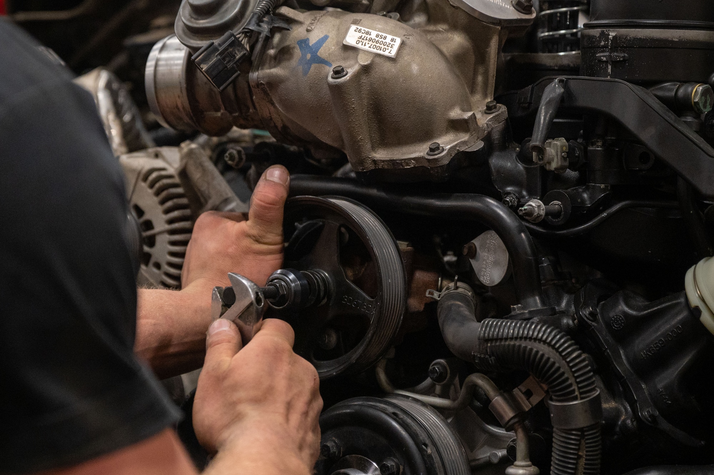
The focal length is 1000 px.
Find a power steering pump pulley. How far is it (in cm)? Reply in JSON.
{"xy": [328, 286], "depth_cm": 86.3}
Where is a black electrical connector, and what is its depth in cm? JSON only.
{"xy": [220, 60], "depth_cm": 87.2}
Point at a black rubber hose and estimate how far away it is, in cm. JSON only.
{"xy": [446, 211], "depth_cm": 83.2}
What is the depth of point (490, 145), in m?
0.858
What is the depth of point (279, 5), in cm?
88.8
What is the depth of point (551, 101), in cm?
80.2
